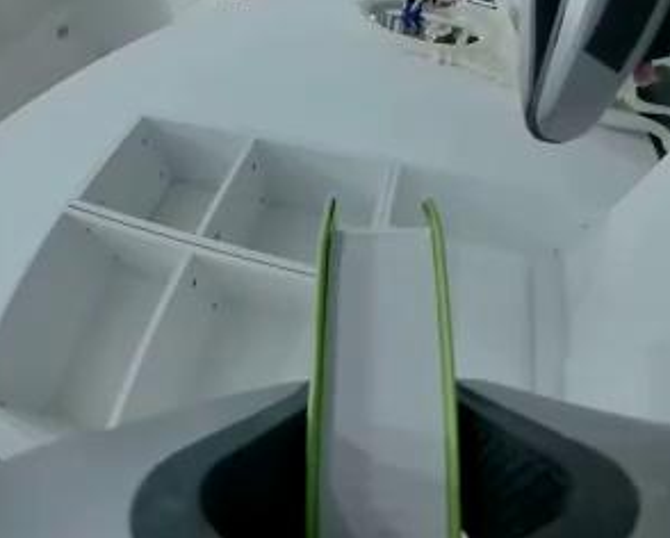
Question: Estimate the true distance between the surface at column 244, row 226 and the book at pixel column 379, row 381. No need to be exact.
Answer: About 30 inches.

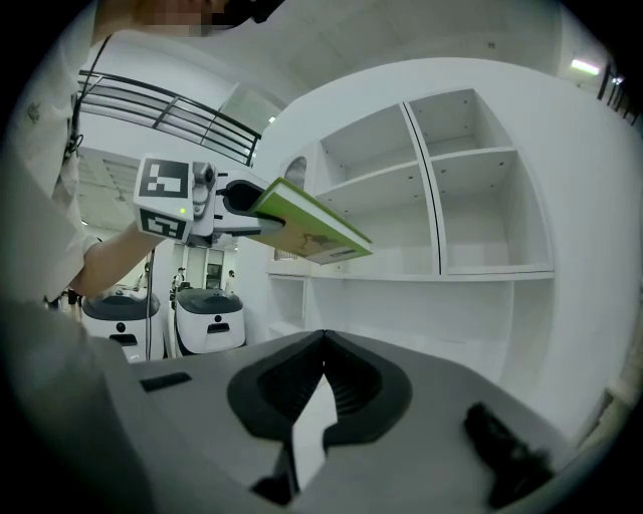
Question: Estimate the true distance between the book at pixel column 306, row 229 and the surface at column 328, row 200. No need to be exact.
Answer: About 17 inches.

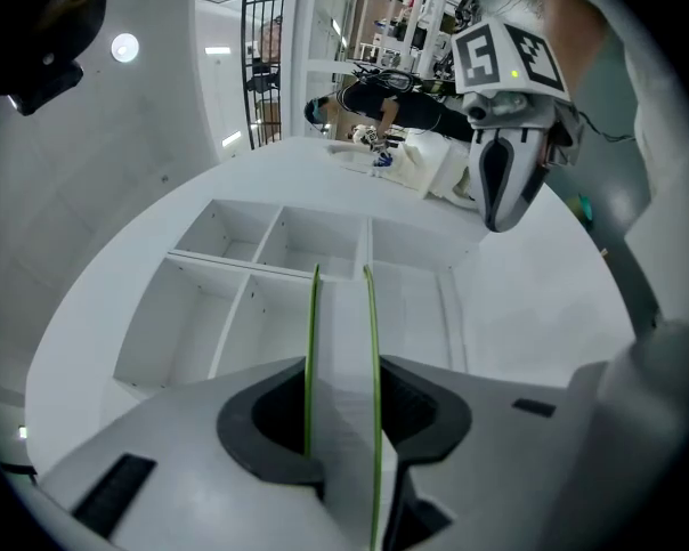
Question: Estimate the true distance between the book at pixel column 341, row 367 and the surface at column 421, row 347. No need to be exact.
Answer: About 27 inches.

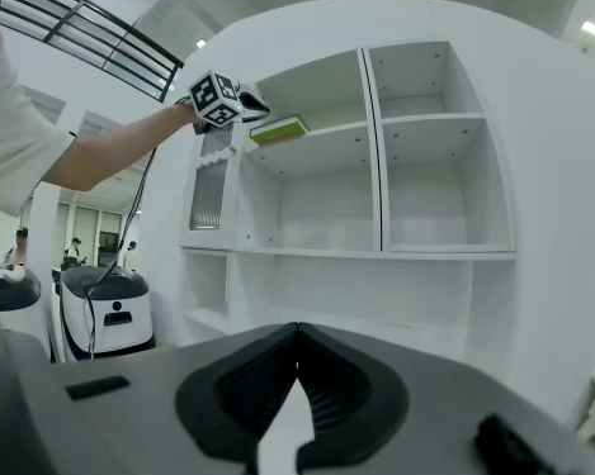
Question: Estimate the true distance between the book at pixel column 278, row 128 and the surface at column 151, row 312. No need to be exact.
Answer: About 64 inches.

